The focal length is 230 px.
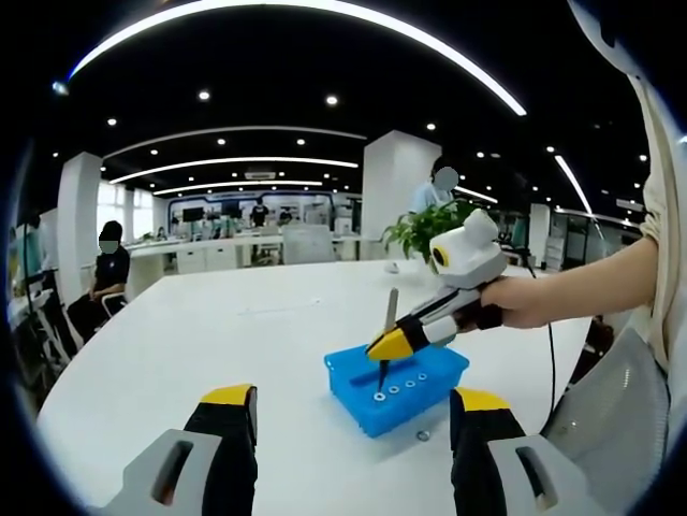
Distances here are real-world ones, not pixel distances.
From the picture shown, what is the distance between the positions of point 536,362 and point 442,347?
230 millimetres

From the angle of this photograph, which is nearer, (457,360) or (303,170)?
(457,360)

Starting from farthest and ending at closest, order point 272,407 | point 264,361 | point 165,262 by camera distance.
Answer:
point 165,262
point 264,361
point 272,407

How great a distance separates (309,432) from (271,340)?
0.780 feet

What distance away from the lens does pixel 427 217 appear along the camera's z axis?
0.747 meters

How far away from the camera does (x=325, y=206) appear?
202.62 inches

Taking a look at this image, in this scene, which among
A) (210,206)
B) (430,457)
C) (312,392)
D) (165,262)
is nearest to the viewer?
(430,457)

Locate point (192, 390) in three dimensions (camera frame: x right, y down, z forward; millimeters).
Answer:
(-240, 162, 239)

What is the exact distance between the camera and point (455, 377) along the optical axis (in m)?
0.262

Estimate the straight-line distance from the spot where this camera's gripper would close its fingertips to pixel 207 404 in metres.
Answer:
0.081

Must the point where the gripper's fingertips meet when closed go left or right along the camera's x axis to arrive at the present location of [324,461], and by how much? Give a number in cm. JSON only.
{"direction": "left", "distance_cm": 3.6}

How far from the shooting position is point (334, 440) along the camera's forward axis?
206 millimetres

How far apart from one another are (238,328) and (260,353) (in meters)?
0.120

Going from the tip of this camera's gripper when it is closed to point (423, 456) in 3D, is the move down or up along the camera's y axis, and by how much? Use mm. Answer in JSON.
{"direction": "down", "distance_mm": 129}

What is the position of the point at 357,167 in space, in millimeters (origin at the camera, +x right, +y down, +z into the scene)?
(26, -2678, 4934)

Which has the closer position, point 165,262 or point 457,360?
point 457,360

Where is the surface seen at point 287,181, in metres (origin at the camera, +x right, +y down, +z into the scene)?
(-1.653, -2.340, 4.847)

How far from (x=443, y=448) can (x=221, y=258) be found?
265.6cm

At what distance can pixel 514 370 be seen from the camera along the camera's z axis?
31.1cm

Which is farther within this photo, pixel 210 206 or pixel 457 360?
pixel 210 206

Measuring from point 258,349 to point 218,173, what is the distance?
226.25 inches

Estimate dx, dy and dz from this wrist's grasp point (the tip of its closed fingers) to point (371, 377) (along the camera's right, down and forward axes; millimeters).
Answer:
(19, 87, 199)

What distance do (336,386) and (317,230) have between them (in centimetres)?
171.4

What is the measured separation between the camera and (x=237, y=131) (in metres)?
3.004

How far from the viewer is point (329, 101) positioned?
2432mm

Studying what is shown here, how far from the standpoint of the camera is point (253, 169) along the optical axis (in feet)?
14.715

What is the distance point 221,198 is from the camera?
4.544 metres
